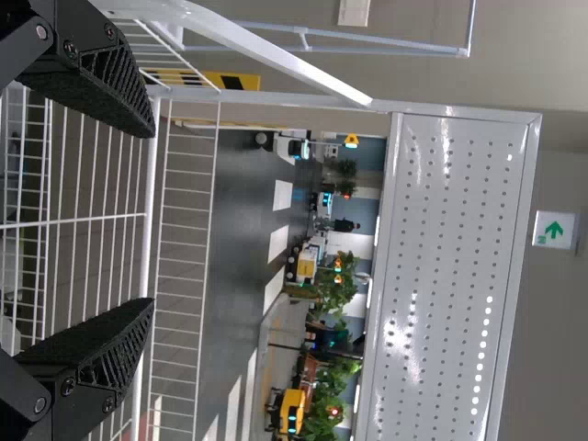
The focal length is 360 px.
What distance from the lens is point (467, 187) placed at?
0.482 m

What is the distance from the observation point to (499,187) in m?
0.477

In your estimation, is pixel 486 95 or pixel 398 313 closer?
pixel 398 313

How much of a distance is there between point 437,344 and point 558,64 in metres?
1.384

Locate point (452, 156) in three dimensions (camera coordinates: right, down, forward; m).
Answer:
(0.213, -0.081, 0.481)

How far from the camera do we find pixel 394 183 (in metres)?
0.492

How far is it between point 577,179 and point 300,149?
9.388 feet

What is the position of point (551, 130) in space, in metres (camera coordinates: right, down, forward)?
(1.195, -0.403, 1.652)

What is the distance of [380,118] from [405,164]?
4.319 feet

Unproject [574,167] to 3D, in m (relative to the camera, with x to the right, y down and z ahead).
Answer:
(1.718, -0.301, 2.181)

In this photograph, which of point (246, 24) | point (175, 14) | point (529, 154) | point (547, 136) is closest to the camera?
point (175, 14)

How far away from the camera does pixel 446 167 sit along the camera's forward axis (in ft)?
1.584

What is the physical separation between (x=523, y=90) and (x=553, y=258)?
146.4 cm

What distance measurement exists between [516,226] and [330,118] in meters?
1.455

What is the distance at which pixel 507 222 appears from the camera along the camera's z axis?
479 millimetres

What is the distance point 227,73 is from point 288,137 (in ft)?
9.493

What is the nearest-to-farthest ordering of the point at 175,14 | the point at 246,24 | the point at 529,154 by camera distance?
1. the point at 175,14
2. the point at 529,154
3. the point at 246,24

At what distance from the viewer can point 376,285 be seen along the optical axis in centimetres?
50.2

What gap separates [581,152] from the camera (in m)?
2.061

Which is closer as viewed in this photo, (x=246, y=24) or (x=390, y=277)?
(x=390, y=277)

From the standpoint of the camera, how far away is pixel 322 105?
498 millimetres

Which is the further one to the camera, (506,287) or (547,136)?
(547,136)

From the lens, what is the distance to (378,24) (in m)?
1.438
